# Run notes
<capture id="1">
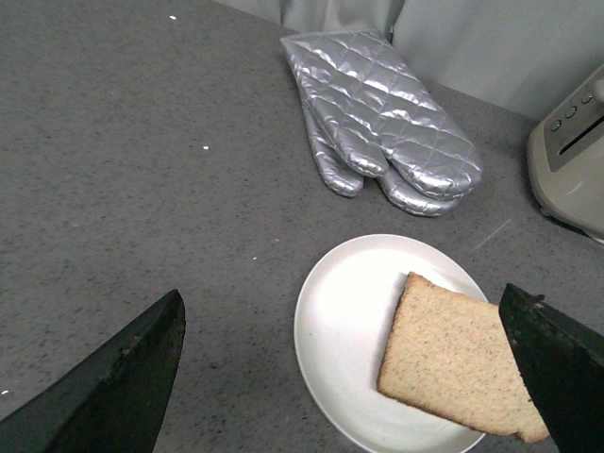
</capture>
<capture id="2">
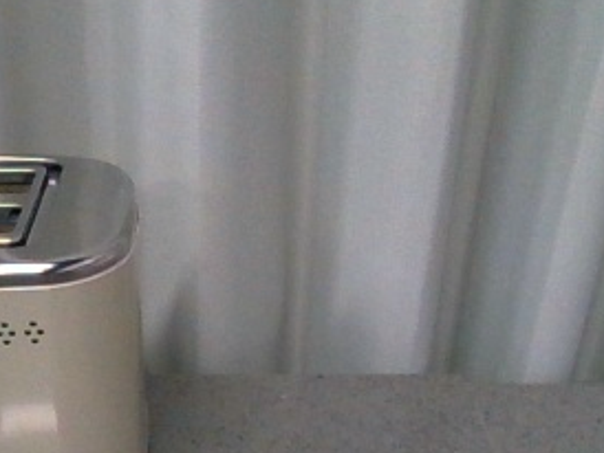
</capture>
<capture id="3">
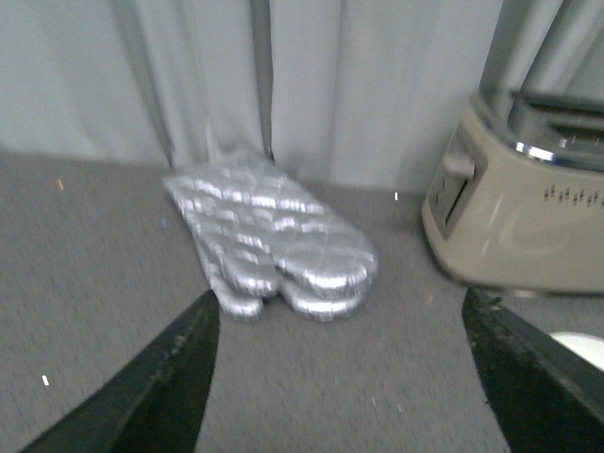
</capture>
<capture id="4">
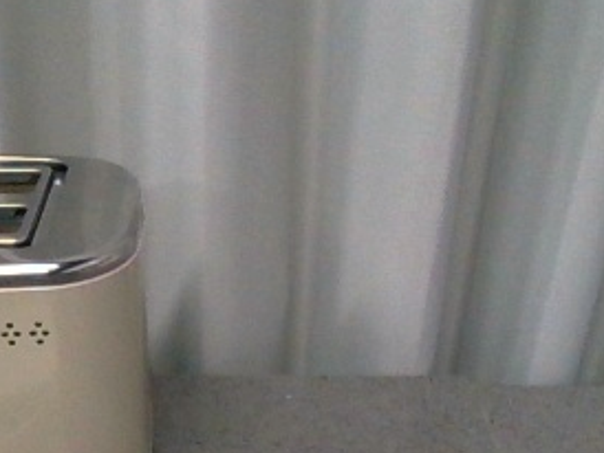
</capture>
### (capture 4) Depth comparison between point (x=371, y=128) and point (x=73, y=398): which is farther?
point (x=371, y=128)

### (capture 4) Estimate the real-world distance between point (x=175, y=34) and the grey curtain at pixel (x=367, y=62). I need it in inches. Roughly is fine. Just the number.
5

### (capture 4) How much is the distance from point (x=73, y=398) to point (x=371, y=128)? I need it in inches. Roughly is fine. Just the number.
11

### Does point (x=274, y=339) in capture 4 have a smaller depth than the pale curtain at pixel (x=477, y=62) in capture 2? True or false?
false

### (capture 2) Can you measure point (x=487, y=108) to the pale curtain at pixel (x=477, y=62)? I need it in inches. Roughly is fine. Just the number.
2

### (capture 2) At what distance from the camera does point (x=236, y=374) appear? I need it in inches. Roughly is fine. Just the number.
25

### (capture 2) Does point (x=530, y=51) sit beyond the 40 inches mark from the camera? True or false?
false

